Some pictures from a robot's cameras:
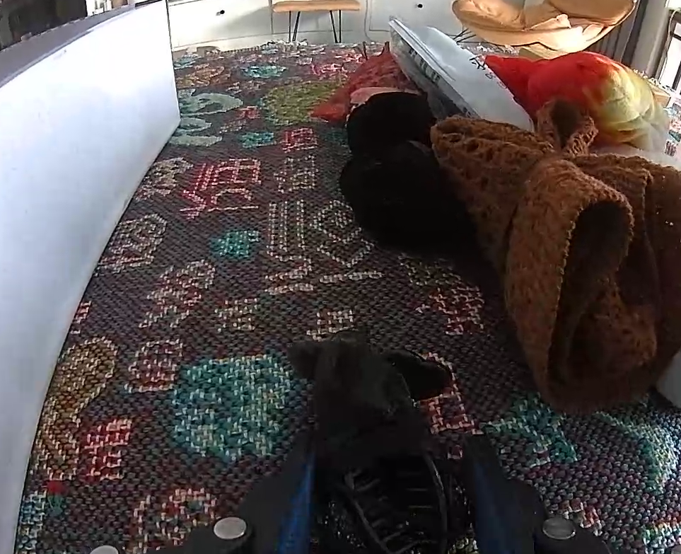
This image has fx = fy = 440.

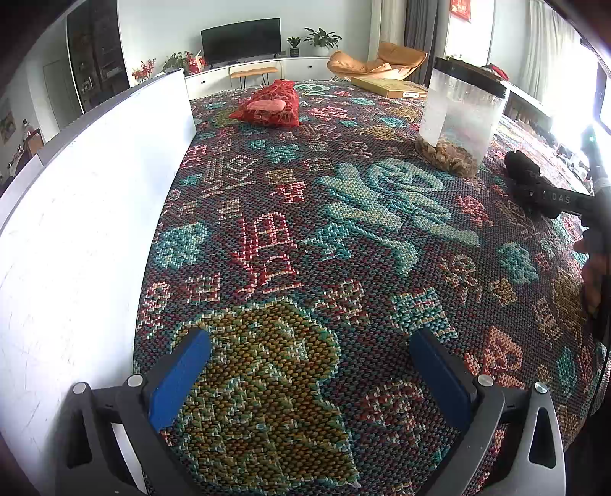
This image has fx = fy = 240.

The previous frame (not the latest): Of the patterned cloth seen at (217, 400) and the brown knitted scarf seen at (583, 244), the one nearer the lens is the brown knitted scarf.
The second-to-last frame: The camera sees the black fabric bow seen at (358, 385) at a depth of twelve centimetres.
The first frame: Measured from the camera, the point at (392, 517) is ten centimetres away.
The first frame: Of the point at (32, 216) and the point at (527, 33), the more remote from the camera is the point at (527, 33).
